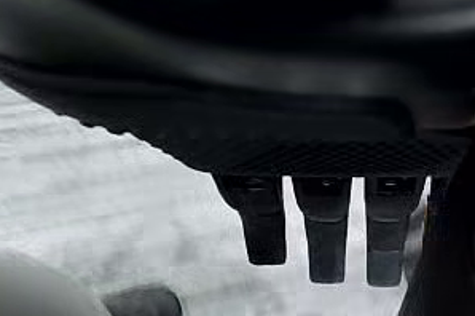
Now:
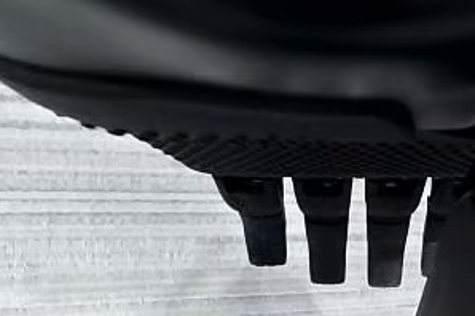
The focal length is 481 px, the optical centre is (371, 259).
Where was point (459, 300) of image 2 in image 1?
on the gripper
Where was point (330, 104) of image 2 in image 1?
on the gripper
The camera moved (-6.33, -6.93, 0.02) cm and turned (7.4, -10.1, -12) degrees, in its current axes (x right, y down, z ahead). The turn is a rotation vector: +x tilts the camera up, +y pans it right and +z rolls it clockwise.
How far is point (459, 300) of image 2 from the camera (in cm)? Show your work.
In image 1: it moves with the camera, so can't triangulate
Estimated depth: about 6.2 cm
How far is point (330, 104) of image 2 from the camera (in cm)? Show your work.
In image 1: it moves with the camera, so can't triangulate
Estimated depth: about 5.8 cm
